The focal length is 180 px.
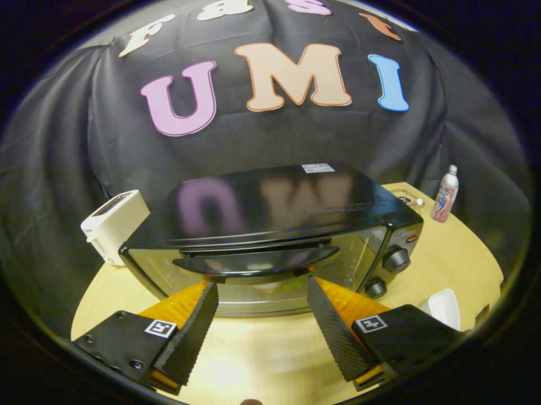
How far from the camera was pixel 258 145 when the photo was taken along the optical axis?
0.577 metres

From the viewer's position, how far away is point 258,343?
0.637 feet

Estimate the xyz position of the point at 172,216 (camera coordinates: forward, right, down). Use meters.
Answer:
(0.197, -0.117, 0.018)

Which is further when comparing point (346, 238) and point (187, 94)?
point (187, 94)

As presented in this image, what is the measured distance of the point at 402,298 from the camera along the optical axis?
225 mm

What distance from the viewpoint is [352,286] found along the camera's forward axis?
200 mm

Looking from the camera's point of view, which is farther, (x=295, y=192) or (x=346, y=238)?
(x=295, y=192)

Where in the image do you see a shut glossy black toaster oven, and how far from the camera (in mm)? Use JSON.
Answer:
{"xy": [272, 225], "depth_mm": 160}

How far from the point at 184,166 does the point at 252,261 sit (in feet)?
1.929

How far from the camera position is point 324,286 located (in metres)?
0.119

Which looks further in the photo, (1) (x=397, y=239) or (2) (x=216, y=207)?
(2) (x=216, y=207)

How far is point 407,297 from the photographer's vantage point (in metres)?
0.222

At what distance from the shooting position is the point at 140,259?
0.152 m

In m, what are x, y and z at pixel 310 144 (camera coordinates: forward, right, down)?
(0.586, 0.134, -0.226)

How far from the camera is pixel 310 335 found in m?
0.201

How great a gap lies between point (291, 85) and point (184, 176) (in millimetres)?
514

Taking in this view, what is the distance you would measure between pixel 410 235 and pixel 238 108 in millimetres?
574

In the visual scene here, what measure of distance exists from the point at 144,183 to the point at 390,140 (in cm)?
100.1
